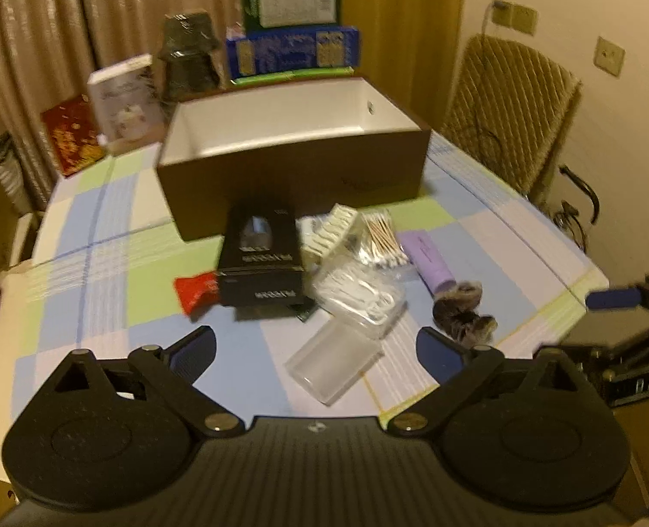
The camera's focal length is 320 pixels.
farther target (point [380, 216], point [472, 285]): point [380, 216]
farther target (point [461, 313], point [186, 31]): point [186, 31]
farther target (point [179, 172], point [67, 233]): point [67, 233]
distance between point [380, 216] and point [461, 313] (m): 0.156
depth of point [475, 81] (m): 0.843
